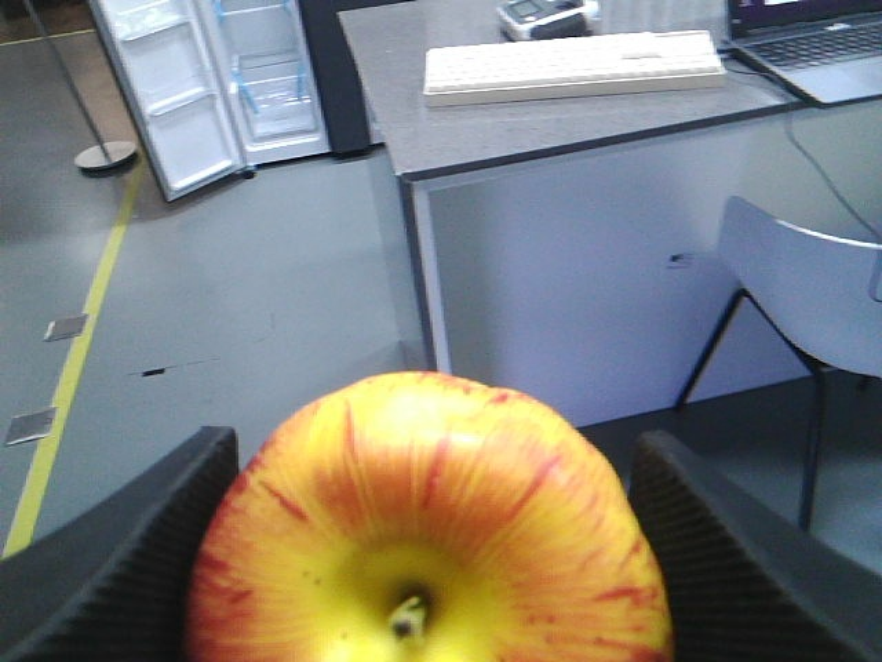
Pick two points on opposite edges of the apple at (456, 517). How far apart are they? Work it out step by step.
Actual size: about 5.9 cm
Edge pixels: (215, 517), (634, 517)
Size in pixels = 634 - 215 = 419 px
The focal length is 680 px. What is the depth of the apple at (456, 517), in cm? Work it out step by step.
Distance = focal length * actual size / size in pixels = 680 * 5.9 / 419 = 9.6 cm
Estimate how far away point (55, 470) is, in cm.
177.4
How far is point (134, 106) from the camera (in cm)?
249.8
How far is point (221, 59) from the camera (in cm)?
272.2
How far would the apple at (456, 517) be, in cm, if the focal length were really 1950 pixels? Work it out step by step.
Distance = focal length * actual size / size in pixels = 1950 * 5.9 / 419 = 27.5 cm
